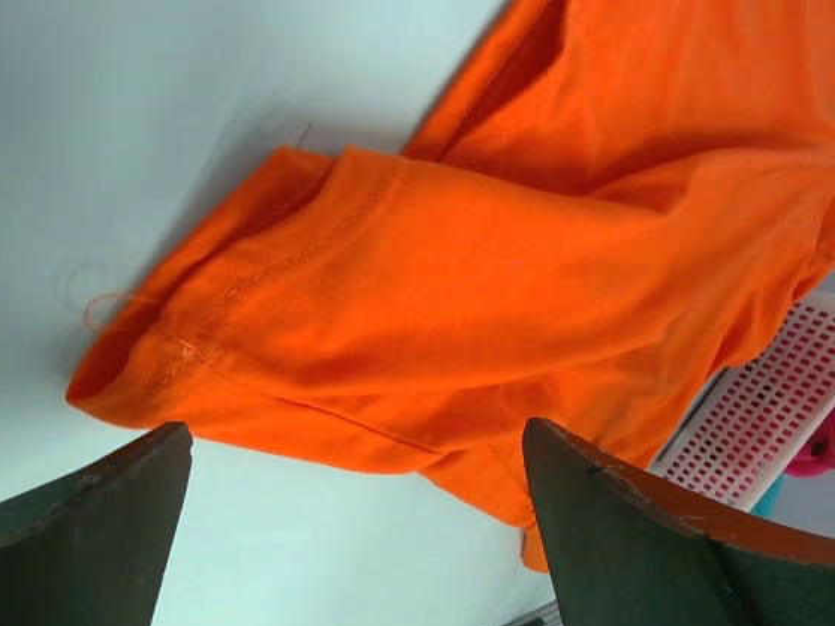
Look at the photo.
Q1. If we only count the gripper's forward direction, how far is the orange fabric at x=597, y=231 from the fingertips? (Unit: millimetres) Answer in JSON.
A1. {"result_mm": 96}

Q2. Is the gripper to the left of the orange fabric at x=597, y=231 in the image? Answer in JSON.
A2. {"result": true}

